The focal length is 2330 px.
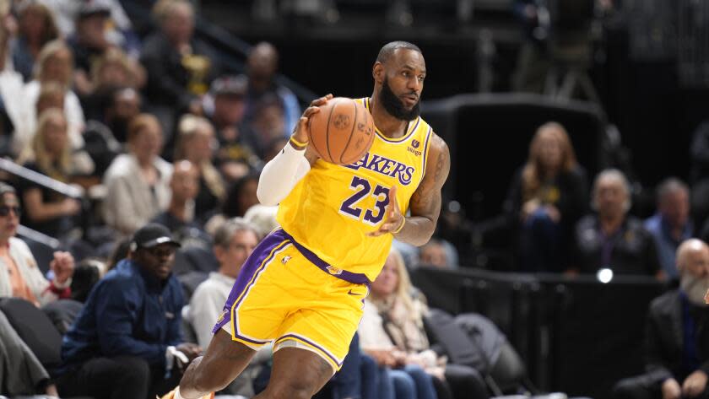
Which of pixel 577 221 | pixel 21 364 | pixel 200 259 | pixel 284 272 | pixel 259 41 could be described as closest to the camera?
pixel 284 272

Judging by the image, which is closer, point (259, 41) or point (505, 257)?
point (505, 257)

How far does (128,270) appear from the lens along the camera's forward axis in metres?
13.9

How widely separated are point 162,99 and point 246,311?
13.5 metres

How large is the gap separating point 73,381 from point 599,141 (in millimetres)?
13249

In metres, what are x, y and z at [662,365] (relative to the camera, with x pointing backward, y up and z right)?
(-17.72, -1.27, 2.35)

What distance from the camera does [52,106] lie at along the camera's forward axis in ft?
66.2

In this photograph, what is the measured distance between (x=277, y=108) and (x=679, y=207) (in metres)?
4.74

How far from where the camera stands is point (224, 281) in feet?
48.8

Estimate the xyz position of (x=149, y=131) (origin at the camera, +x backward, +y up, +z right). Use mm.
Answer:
(-20000, 588, -1759)

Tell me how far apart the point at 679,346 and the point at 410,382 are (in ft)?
9.84

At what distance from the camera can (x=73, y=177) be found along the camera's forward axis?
1992 cm

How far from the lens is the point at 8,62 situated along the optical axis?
70.7 feet

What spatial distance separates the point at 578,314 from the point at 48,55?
17.4ft

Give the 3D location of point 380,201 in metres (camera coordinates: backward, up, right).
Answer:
(-11.09, -0.01, 0.12)

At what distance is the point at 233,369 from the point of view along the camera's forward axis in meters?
11.0

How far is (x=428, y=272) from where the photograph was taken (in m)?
20.0

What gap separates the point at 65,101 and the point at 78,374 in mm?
7985

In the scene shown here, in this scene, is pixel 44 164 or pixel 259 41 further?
pixel 259 41

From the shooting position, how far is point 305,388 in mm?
10617

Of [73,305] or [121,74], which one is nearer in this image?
[73,305]

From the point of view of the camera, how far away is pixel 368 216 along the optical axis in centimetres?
1103

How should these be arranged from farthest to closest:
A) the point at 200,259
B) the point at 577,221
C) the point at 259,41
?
the point at 259,41
the point at 577,221
the point at 200,259
